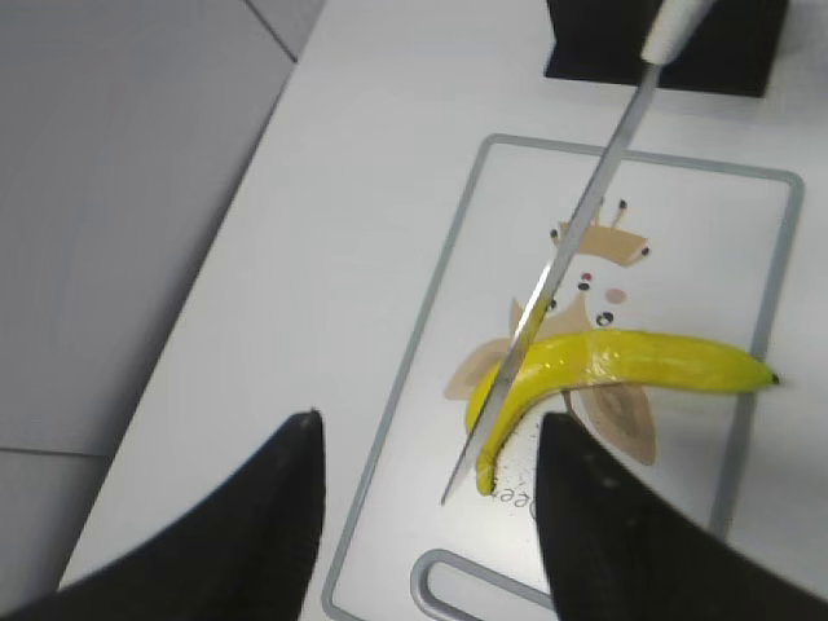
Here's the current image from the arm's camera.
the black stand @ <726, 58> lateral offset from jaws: right by 195 millimetres
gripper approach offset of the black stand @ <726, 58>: 339 millimetres
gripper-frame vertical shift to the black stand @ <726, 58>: up by 69 millimetres
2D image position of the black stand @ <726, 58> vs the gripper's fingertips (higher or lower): higher
